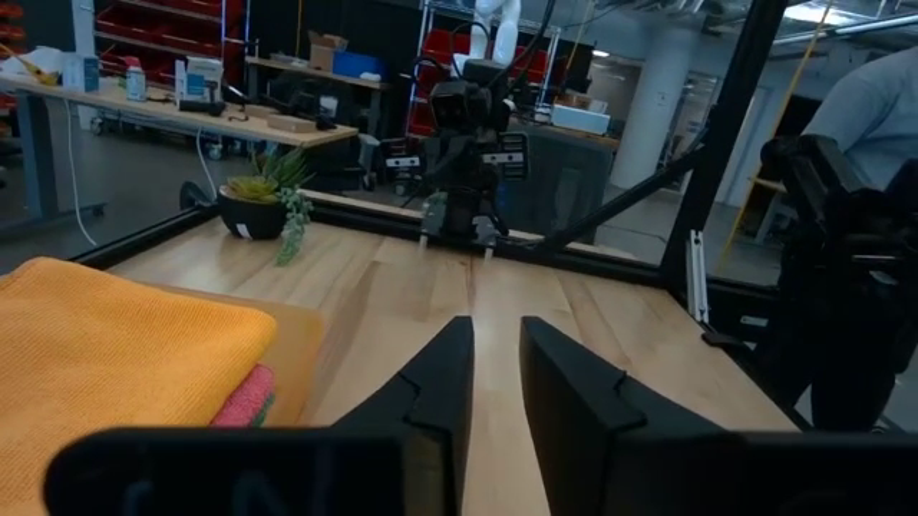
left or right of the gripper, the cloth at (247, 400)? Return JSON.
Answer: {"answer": "left"}
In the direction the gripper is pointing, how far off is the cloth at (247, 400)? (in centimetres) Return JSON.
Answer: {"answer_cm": 12.3}
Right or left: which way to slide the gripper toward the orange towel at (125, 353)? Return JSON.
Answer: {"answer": "left"}
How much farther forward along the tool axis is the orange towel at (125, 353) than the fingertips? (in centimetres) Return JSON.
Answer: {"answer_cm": 11.9}
